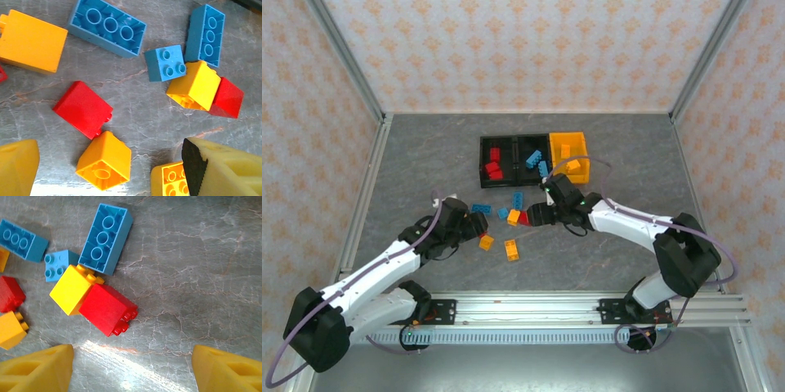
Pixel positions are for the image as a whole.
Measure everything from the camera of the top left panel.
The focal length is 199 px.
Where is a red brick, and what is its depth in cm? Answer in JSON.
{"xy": [82, 108], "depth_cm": 15.8}
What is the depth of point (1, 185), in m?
0.066
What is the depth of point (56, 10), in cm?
16.9
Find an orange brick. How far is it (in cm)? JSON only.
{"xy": [104, 160], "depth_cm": 14.6}
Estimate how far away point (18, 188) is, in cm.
7.8
